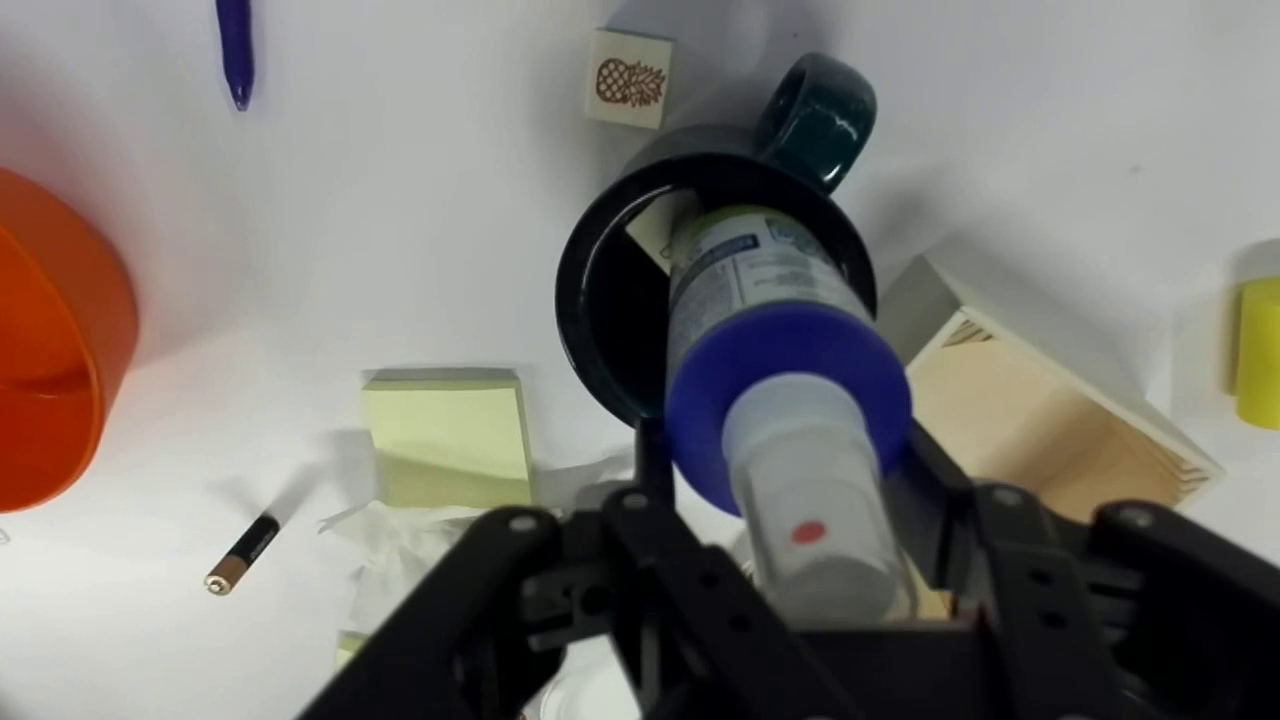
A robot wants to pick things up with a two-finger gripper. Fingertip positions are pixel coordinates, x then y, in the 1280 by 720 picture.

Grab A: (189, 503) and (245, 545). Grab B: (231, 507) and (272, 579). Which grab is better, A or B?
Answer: B

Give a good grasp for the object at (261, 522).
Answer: [[221, 526], [279, 563]]

